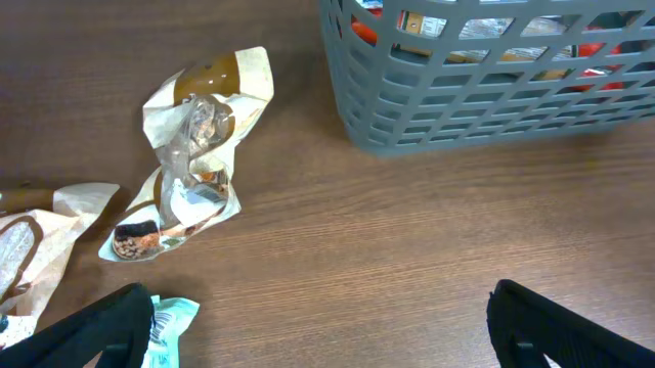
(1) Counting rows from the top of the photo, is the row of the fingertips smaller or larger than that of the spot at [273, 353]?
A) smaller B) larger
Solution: A) smaller
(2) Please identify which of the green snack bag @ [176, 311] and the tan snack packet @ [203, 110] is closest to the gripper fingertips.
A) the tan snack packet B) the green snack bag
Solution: B) the green snack bag
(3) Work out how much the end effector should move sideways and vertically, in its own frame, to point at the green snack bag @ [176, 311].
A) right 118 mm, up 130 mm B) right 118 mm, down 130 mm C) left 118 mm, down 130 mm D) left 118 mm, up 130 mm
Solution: C) left 118 mm, down 130 mm
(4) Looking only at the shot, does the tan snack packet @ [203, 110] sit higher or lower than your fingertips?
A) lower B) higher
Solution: B) higher
